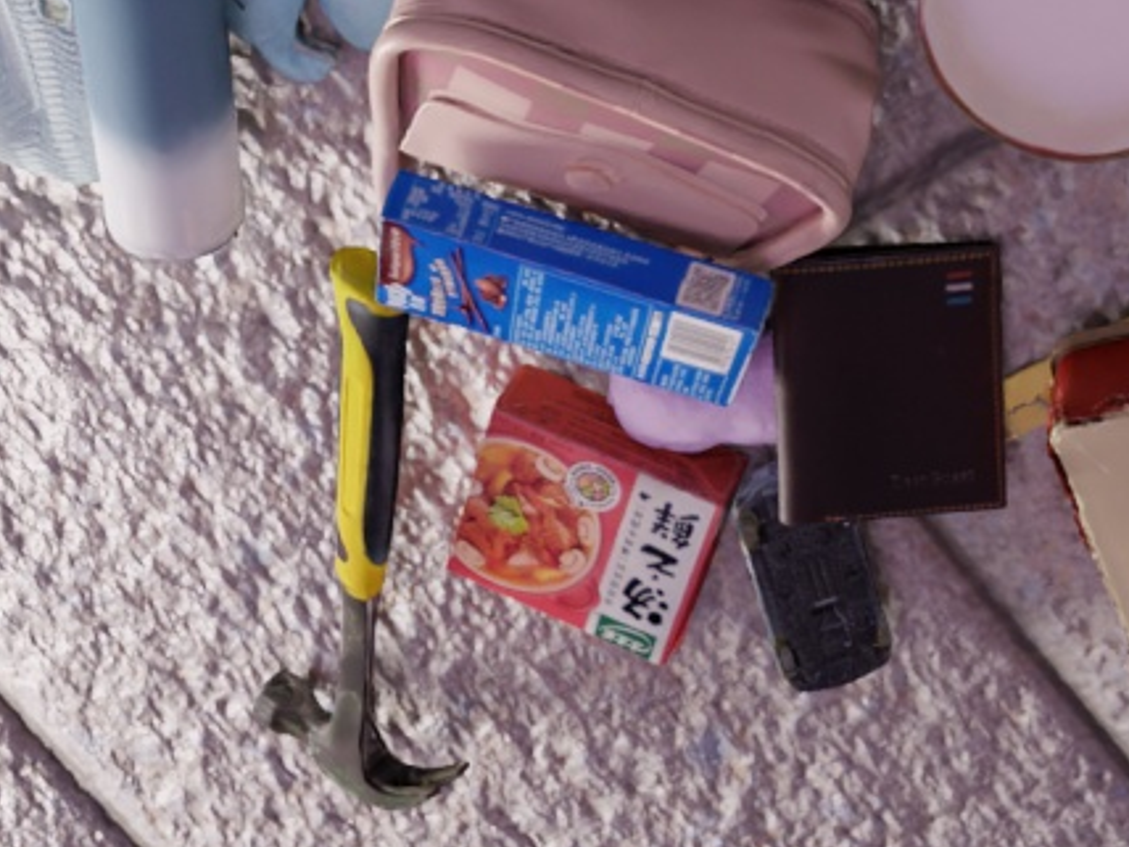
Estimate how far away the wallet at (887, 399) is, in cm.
101.1
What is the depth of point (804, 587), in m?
1.06
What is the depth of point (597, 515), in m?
1.09
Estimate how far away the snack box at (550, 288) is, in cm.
98.6
